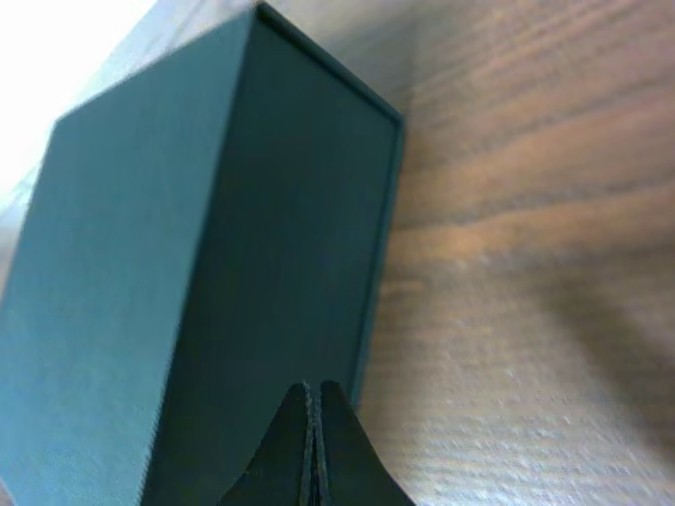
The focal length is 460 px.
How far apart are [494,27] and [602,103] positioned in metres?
0.057

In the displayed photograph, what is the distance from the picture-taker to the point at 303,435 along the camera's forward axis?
7.1 cm

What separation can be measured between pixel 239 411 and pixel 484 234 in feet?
0.324

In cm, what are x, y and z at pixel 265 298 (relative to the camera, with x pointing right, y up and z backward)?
(-2.2, -1.4, -13.9)

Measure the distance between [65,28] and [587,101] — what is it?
1.926 ft

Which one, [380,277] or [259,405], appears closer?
[259,405]

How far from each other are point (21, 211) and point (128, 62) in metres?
0.314

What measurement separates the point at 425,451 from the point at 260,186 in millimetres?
102

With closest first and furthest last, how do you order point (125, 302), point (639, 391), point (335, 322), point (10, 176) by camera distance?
point (639, 391) → point (125, 302) → point (335, 322) → point (10, 176)

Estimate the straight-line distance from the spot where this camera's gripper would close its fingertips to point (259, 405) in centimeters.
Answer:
4.9

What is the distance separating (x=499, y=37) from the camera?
176 mm

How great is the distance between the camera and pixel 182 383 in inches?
4.68

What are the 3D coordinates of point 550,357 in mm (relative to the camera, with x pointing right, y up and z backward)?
(62, -31, -137)

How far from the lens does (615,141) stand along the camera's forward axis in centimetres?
14.0

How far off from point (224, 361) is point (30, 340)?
4.88 inches

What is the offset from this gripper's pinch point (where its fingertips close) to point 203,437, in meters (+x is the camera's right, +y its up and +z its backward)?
(-0.031, -0.017, -0.029)

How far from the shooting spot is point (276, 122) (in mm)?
143

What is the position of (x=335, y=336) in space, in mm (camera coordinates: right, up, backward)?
(-1, -30, -163)

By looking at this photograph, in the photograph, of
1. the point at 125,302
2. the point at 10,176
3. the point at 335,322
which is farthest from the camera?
the point at 10,176

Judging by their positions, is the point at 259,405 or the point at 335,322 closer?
the point at 259,405

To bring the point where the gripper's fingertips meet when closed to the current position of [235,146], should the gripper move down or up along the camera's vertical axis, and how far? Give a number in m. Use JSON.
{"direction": "up", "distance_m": 0.066}

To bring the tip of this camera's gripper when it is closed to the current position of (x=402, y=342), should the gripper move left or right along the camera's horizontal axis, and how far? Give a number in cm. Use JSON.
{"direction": "right", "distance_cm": 3.0}

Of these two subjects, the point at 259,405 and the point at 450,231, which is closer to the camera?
the point at 259,405

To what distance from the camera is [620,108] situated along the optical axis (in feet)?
0.465

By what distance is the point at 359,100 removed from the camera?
171mm

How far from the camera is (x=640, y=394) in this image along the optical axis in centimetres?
12.1

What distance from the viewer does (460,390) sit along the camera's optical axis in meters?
0.151
